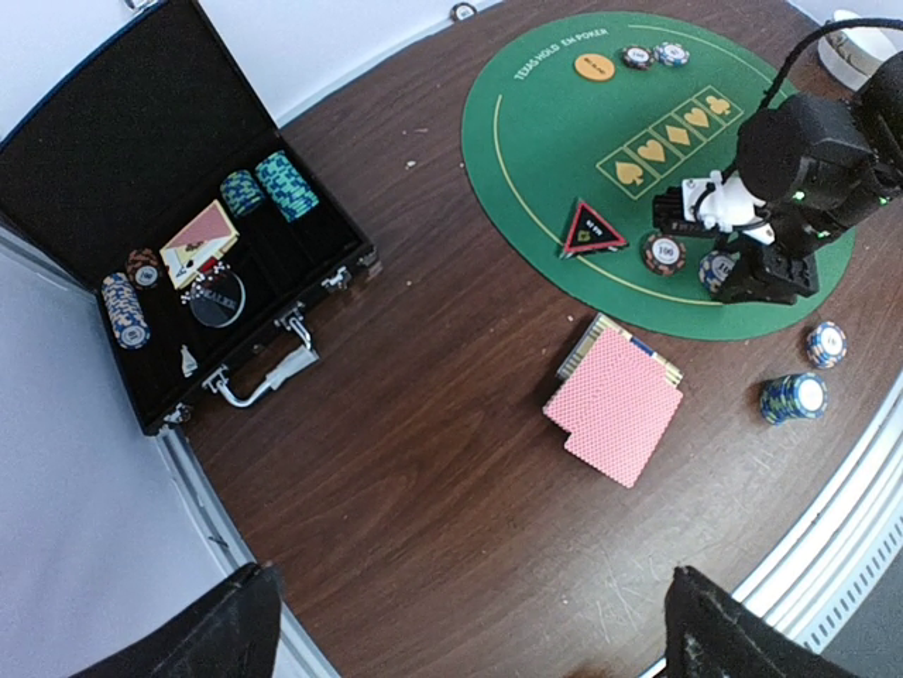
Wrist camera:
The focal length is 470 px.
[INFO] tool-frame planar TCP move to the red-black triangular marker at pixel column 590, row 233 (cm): right by 11, up by 1
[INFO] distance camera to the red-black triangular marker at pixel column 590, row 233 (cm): 43
